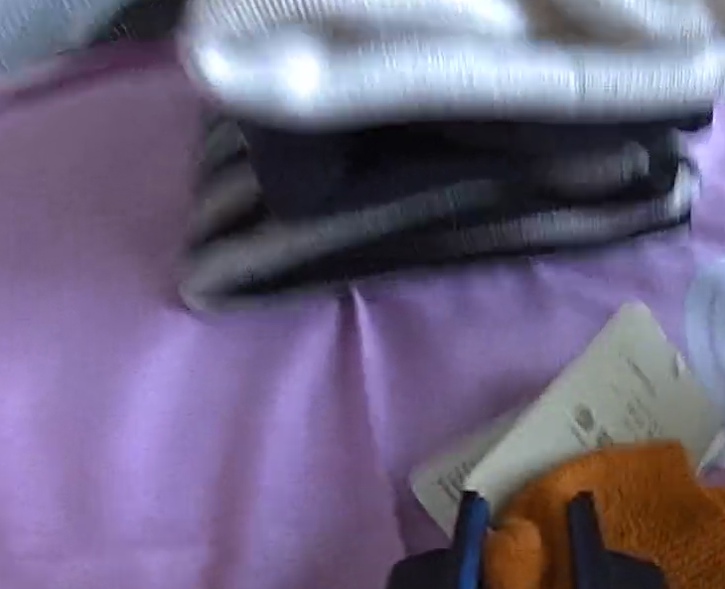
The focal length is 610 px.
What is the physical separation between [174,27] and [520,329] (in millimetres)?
375

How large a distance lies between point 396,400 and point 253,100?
0.096m

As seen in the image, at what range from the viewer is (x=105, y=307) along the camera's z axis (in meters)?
0.217

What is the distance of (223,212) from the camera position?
0.222m

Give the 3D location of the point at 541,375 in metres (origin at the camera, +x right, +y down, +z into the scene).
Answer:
(0.055, 0.025, 0.183)

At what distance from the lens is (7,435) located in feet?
0.555

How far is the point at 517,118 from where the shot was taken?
0.579 feet

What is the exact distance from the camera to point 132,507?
15.3 cm

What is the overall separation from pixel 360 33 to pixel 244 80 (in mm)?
28

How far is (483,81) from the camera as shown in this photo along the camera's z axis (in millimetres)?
148

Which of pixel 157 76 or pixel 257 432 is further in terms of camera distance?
pixel 157 76

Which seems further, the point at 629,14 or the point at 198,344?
the point at 198,344

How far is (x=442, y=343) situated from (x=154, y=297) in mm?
110

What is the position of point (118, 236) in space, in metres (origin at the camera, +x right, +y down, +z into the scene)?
(-0.106, -0.026, 0.249)

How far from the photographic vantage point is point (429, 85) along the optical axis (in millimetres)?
145

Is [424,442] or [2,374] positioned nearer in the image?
[424,442]

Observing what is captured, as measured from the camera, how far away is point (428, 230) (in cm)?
21.1
